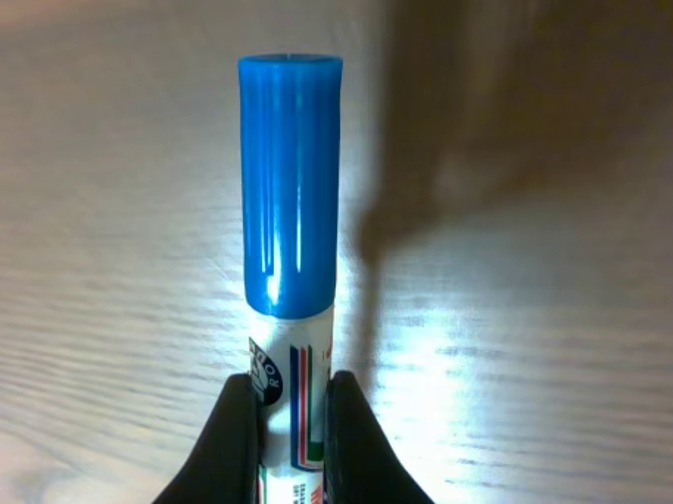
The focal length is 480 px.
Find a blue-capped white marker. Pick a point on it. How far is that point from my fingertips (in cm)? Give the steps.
Where the fingertips would meet: pixel (286, 412), depth: about 9.5 cm
Blue-capped white marker: pixel (289, 83), depth: about 6.2 cm
Ahead = object depth - fingertip depth = 6.2 - 9.5 = -3.3 cm
Right of the fingertips: about 0.0 cm
Down from the fingertips: about -5.5 cm
Straight-line distance = sqrt(ahead^2 + right^2 + down^2) = sqrt((-3.3)^2 + 0.0^2 + (-5.5)^2) = 6.4 cm
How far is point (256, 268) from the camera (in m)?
0.073
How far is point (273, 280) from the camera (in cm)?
7.1
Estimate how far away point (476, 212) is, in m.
0.101
